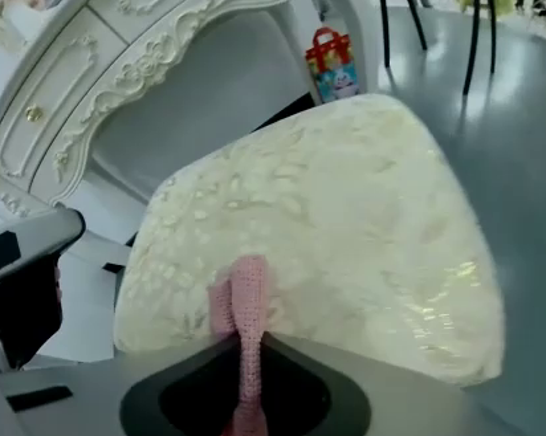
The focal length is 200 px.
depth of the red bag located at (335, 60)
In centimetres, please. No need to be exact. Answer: ~60 centimetres
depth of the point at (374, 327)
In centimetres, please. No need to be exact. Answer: ~8 centimetres
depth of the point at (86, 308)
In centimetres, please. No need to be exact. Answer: ~72 centimetres
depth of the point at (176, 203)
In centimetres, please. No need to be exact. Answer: ~21 centimetres
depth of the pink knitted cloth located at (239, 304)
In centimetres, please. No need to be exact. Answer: ~10 centimetres
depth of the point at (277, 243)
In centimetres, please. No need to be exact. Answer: ~13 centimetres
